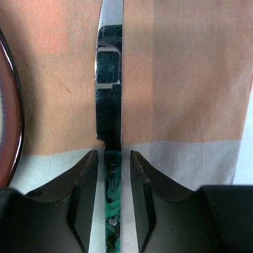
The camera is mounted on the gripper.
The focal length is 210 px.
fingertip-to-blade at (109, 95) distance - 0.04 m.
